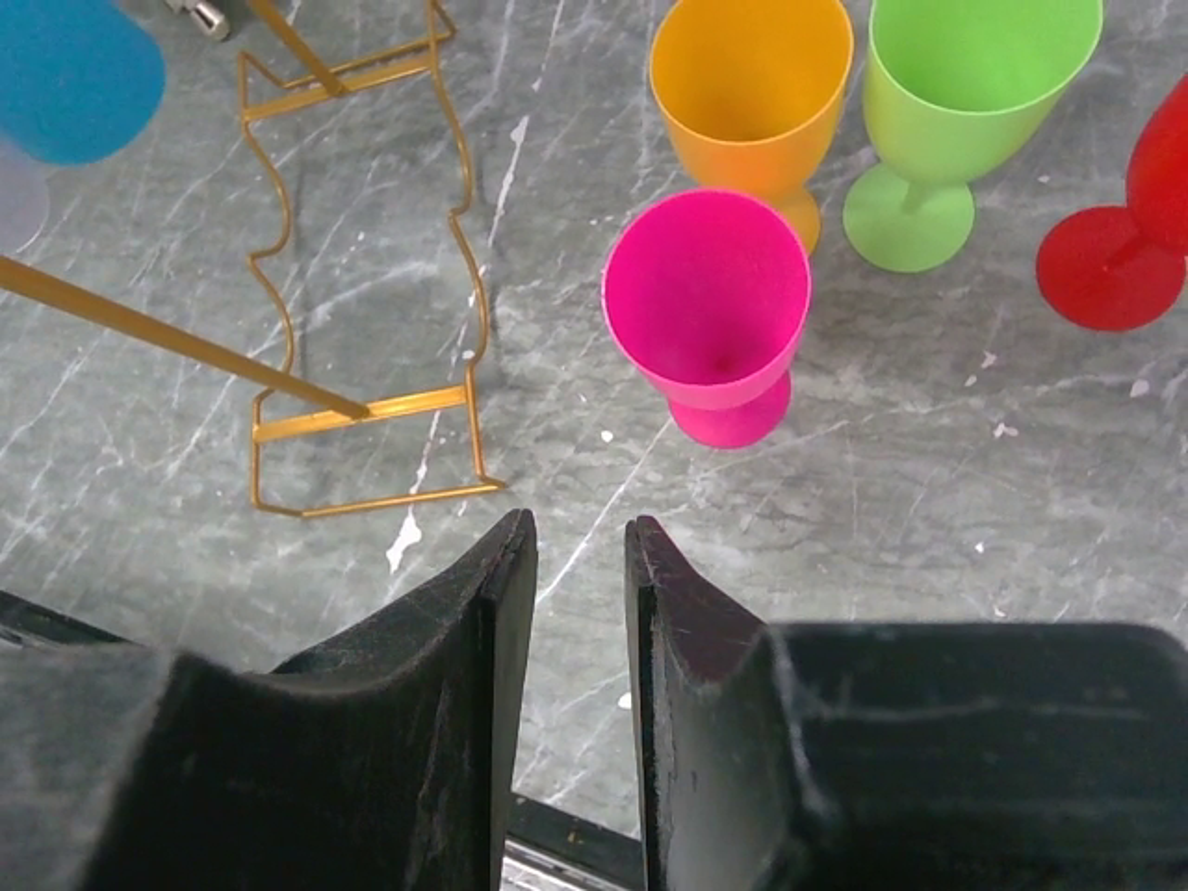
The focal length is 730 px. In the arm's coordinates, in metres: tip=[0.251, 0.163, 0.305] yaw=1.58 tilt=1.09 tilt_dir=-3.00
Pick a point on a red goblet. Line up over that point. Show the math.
Red goblet: pixel (1110, 260)
Spot straight below the gripper: (725, 559)
Gap right in the picture ≈ 0.219 m
Gap up in the picture ≈ 0.164 m
Picture right, in the arm's axes = (cos(yaw), sin(yaw)) = (cos(1.58), sin(1.58)) = (-0.009, 1.000)
Picture up, in the arm's axes = (-sin(yaw), cos(yaw)) = (-1.000, -0.009)
Move = gap right × picture right + gap up × picture up = 0.219 × (-0.009, 1.000) + 0.164 × (-1.000, -0.009) = (-0.166, 0.218) m
Target = tip + move = (0.251, 0.163) + (-0.166, 0.218) = (0.085, 0.381) m
Length of the move = √((-0.166)² + 0.218²) = 0.274 m
Already lined up (within 0.02 m)? 0.274 ≥ 0.02, so no
